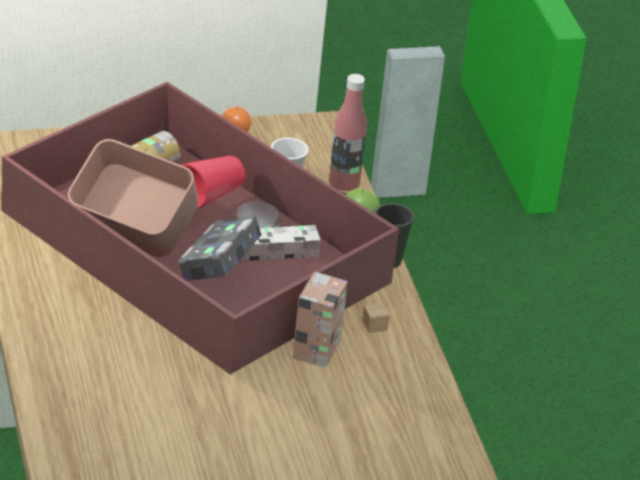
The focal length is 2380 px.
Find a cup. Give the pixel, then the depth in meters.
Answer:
(216, 177), 4.263 meters

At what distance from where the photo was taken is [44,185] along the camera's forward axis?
13.726 ft

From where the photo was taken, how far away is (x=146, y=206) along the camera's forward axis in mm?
4226

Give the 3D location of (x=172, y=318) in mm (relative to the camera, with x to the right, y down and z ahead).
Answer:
(-251, 134, 4056)

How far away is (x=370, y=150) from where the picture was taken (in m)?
6.22

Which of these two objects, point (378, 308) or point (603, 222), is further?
point (603, 222)

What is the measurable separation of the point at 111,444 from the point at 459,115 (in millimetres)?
2742

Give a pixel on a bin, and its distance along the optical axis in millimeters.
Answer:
[136, 195], 4239 millimeters

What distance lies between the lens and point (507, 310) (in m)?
5.73

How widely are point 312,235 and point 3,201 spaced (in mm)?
562

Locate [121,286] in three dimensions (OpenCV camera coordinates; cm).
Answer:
(-34.4, 8.1, 413.0)

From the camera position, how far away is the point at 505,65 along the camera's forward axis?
613.4 centimetres

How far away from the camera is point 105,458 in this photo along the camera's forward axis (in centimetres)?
380.5

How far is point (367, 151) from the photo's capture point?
622.0 centimetres

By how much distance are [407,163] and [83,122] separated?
177.8 cm

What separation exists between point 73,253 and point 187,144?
0.41m

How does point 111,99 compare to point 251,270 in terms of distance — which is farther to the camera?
point 111,99

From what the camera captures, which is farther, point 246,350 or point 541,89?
point 541,89

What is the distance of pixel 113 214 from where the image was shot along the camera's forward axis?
4.22m
